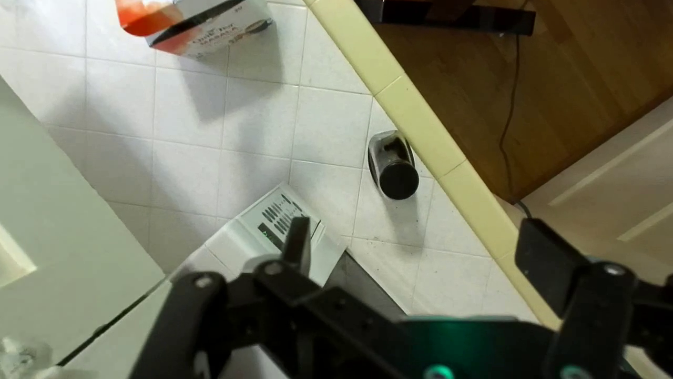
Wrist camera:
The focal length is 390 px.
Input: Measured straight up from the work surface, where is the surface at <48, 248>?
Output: Approx. 396 millimeters.
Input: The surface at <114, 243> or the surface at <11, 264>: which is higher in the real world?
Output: The surface at <11, 264>.
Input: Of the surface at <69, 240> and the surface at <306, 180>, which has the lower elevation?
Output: The surface at <306, 180>.
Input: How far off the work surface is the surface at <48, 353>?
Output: Approx. 434 millimeters.
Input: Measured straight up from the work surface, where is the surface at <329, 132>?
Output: Approx. 0 millimeters.
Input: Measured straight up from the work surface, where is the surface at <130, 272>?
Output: Approx. 363 millimeters.
